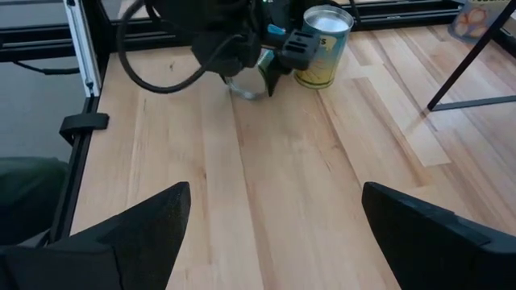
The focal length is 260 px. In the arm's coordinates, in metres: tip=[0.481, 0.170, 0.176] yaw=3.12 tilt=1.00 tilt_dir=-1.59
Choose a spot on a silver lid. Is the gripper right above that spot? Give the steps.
Silver lid: pixel (328, 18)
Spot straight below the gripper: (267, 278)
Gap right in the picture ≈ 0.085 m
Gap up in the picture ≈ 0.302 m
Picture right, in the arm's axes = (cos(yaw), sin(yaw)) = (cos(3.12), sin(3.12)) = (-1.000, 0.022)
Picture up, in the arm's axes = (-sin(yaw), cos(yaw)) = (-0.022, -1.000)
Move = gap right · picture right + gap up · picture up = 0.085 · (-1.000, 0.022) + 0.302 · (-0.022, -1.000) = (-0.092, -0.300) m
Goal = tip + move = (0.481, 0.170) + (-0.092, -0.300) = (0.389, -0.130) m
Length of the move = √((-0.092)² + (-0.300)²) = 0.314 m
Lined up (within 0.02 m)? 0.314 ≥ 0.02, so no
